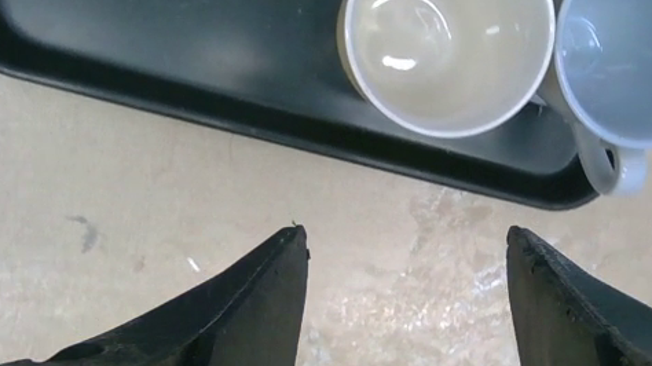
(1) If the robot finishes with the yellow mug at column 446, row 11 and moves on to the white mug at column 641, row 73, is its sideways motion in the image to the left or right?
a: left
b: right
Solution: b
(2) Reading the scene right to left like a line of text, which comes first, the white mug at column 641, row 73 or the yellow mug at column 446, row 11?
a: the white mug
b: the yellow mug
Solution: a
